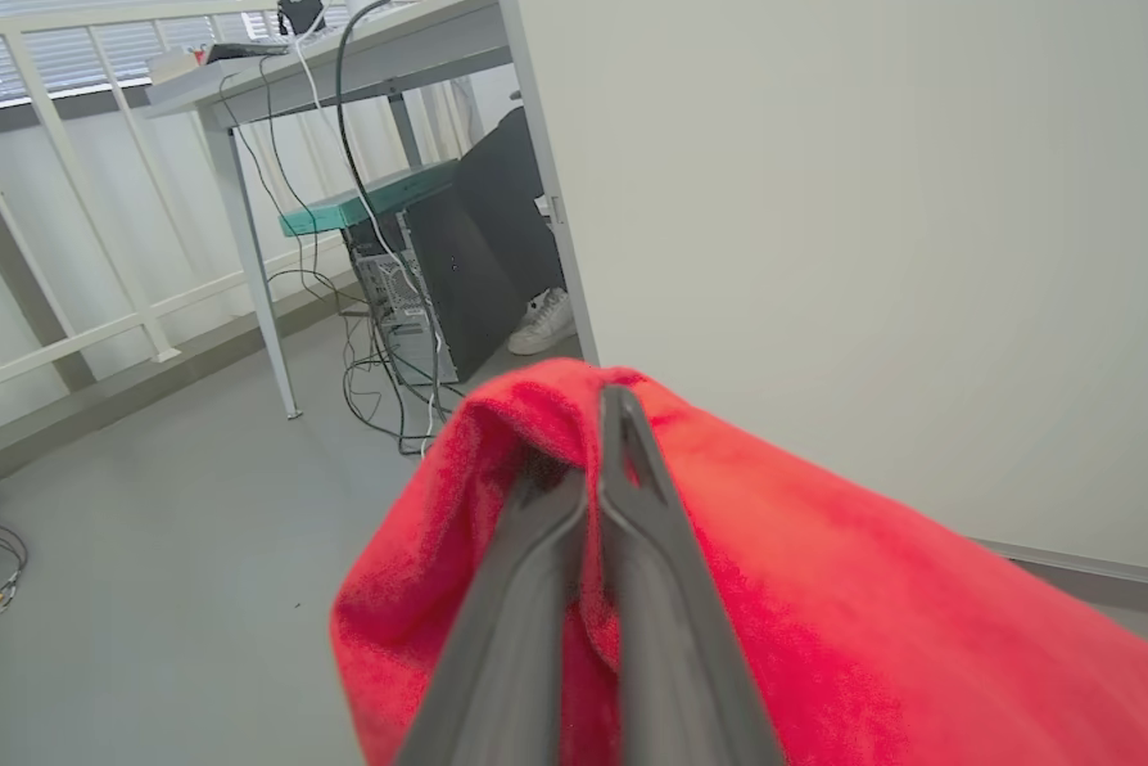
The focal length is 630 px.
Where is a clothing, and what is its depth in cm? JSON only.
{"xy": [497, 172], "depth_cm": 155.7}
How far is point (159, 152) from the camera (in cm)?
242.5
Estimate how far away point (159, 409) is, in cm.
204.7
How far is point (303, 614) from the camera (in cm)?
97.0
